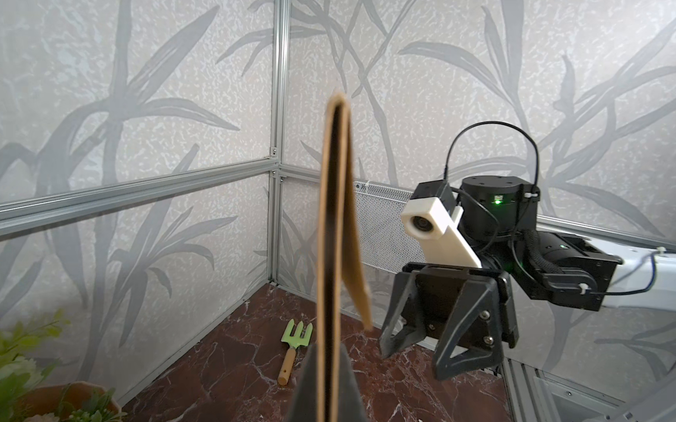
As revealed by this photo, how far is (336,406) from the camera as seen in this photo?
0.067m

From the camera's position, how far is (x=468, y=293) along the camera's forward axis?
0.226 metres

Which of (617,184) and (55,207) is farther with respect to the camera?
(617,184)

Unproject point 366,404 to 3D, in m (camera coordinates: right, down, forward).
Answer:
(0.058, 0.380, 0.560)

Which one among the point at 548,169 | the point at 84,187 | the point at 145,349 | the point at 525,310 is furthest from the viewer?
the point at 525,310

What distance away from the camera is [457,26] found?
59.0 centimetres

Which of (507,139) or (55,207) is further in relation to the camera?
(507,139)

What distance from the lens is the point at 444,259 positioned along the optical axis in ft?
0.874

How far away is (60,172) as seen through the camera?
36.7 cm

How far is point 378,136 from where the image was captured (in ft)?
2.343

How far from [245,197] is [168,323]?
0.347 metres

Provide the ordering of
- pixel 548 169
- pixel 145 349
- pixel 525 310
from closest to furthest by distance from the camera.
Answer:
1. pixel 145 349
2. pixel 548 169
3. pixel 525 310

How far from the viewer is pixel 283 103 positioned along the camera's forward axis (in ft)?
2.568

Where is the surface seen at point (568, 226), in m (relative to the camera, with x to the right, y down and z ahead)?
(0.500, 0.030, 0.593)

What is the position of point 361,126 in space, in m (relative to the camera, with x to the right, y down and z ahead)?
(0.064, -0.219, 0.723)

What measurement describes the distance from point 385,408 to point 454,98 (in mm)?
661

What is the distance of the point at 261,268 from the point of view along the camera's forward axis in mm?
912

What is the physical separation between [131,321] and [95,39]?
476mm

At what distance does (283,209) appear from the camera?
88.5cm

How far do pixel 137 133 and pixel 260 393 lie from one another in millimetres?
535

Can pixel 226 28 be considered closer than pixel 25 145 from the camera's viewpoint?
No

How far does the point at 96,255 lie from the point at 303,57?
0.647 m

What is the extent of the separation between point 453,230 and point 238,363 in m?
0.587
